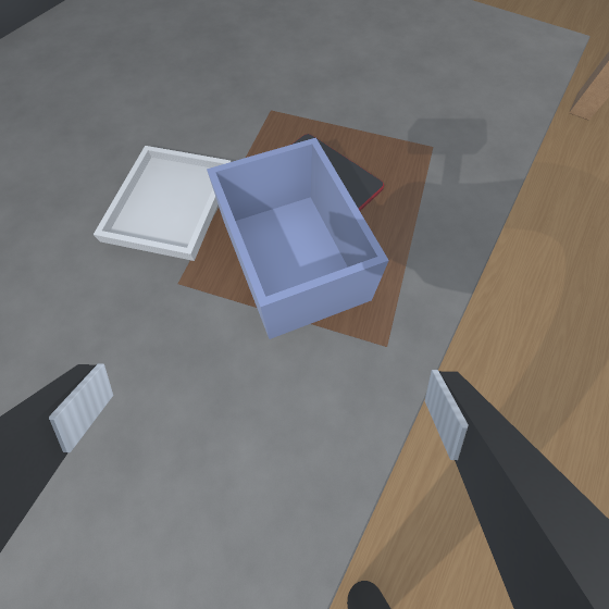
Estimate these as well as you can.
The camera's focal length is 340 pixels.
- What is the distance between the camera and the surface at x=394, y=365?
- The surface at x=394, y=365 lies at roughly 0.377 meters from the camera.
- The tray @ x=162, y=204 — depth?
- The distance from the camera to the tray @ x=162, y=204 is 0.463 meters.
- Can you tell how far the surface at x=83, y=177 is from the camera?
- The surface at x=83, y=177 lies at roughly 0.487 meters from the camera.
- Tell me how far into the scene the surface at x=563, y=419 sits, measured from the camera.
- The distance from the camera to the surface at x=563, y=419 is 1.013 meters.
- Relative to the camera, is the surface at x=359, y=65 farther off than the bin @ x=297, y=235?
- Yes.
